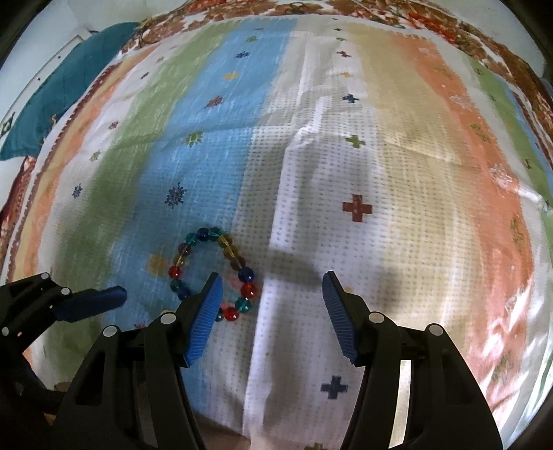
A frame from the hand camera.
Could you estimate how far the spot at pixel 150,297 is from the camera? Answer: 13.7 centimeters
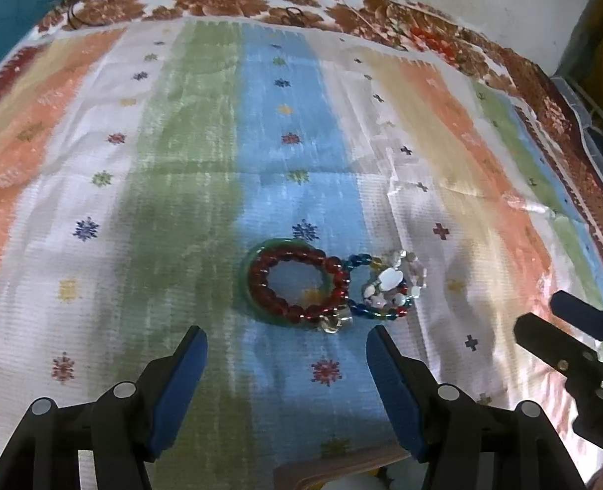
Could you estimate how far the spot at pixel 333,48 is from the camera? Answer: 47.1 centimeters
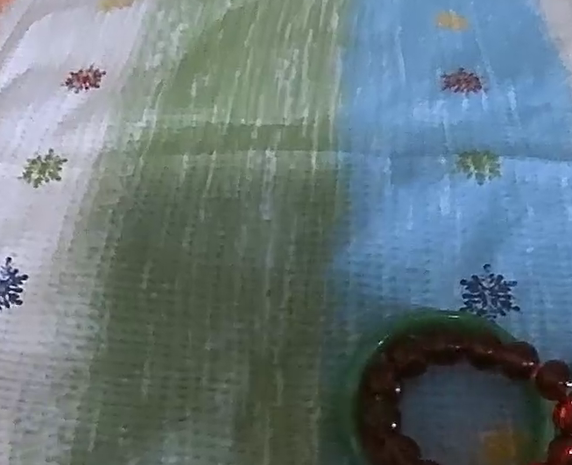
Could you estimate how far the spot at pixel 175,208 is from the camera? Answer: 21.1 centimeters
